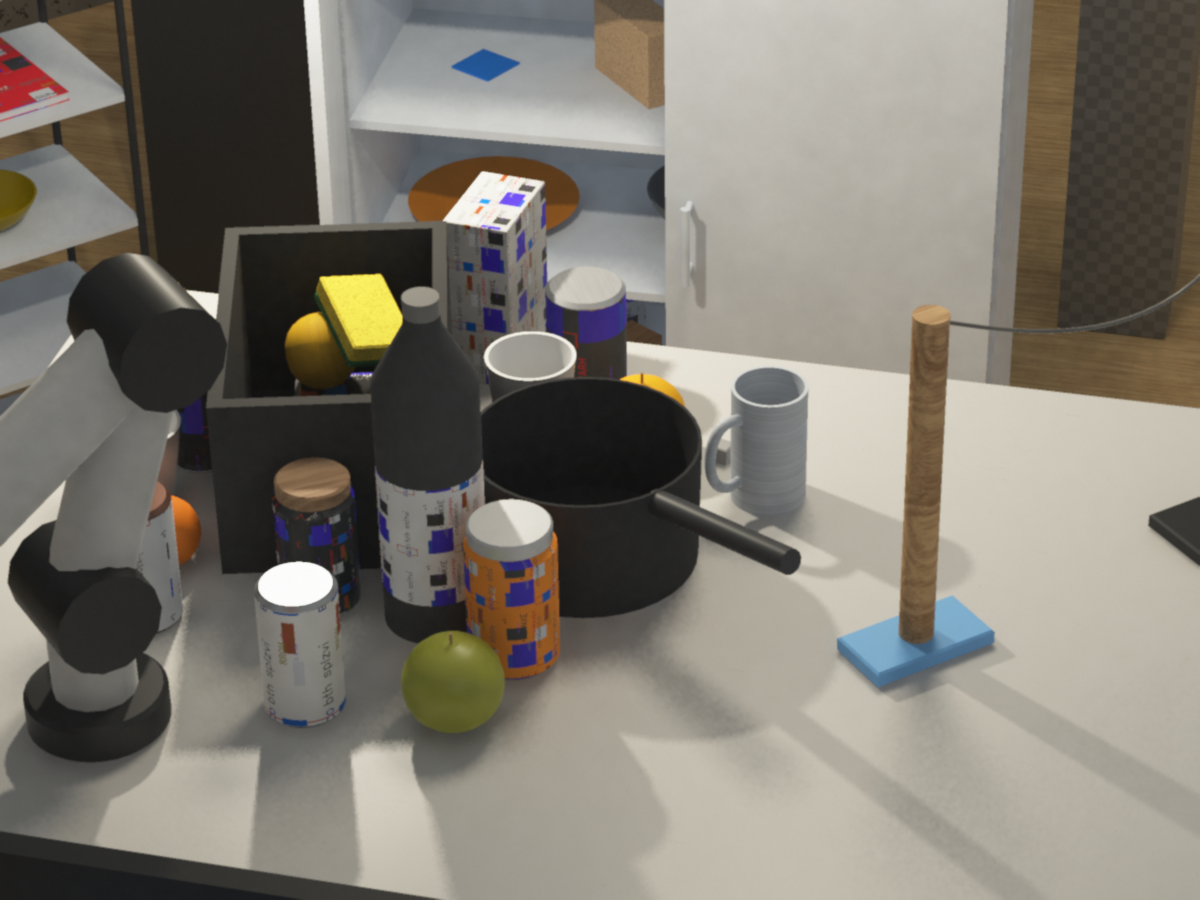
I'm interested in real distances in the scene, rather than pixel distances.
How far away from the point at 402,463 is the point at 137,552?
0.741 ft

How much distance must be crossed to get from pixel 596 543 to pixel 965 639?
12.35 inches

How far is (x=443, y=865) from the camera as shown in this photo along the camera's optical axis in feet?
8.26

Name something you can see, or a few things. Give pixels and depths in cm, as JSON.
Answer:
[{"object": "box", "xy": [497, 263], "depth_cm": 300.4}, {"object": "mug", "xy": [764, 441], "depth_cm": 285.4}]

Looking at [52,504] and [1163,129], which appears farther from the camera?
[1163,129]

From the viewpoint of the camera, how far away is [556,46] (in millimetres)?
4036

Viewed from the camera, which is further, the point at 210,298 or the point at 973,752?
the point at 210,298

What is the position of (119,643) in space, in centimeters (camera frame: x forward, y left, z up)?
(258.1, 37.5, -15.1)

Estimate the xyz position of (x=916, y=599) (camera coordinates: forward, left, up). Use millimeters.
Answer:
(2690, -257, -122)

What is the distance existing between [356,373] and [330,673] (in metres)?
0.41

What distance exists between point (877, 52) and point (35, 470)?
1491 millimetres

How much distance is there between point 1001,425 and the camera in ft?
9.88

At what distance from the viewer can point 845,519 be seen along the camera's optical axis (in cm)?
289.1

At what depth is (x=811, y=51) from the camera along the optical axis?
369.7 centimetres

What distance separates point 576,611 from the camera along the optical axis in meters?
2.77

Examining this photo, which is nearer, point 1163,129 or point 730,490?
point 730,490

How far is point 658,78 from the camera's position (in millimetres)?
3880

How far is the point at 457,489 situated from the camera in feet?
8.76
